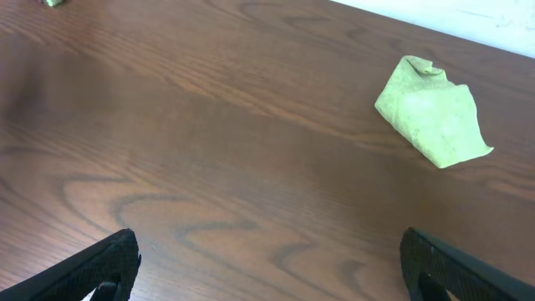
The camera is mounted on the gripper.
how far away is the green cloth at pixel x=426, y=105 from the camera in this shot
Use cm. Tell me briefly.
The z-distance from the camera to the green cloth at pixel x=426, y=105 is 45.9 cm.
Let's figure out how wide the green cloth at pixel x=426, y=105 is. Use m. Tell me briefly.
The green cloth at pixel x=426, y=105 has a width of 0.209 m.
